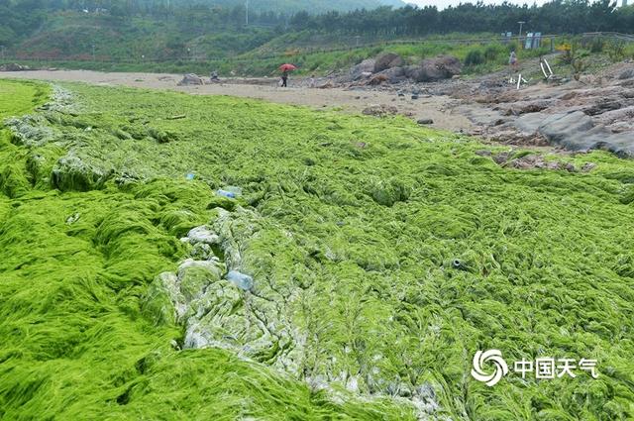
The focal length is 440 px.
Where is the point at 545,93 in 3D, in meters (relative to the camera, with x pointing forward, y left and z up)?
(13.67, -7.12, 3.65)

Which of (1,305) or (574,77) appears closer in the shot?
(1,305)

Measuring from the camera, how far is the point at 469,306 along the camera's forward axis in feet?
10.7

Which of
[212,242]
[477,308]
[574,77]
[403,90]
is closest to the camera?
[477,308]

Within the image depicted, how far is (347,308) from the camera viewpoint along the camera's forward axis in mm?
3184

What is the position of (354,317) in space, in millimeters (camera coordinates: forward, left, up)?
(3078, -261, -752)

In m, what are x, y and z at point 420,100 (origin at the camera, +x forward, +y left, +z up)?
(16.34, -3.86, 4.10)

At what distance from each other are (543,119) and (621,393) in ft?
27.5

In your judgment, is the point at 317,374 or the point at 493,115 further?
the point at 493,115

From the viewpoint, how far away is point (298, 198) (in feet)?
17.5

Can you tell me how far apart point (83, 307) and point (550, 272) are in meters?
3.64

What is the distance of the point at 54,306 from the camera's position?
9.50 feet

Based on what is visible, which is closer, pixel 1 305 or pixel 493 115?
pixel 1 305

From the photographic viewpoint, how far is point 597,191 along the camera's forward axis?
5605mm

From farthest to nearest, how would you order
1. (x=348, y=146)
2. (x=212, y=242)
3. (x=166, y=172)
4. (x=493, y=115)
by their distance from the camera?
(x=493, y=115), (x=348, y=146), (x=166, y=172), (x=212, y=242)

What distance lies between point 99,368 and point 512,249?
3.52 metres

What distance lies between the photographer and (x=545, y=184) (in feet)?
19.2

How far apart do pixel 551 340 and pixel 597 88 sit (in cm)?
1169

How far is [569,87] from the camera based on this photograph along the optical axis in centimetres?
1398

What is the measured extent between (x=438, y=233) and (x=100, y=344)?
3238 mm

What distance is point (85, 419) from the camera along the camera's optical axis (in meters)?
2.04

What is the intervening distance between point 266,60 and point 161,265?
45.3 m

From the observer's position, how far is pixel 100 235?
397 centimetres
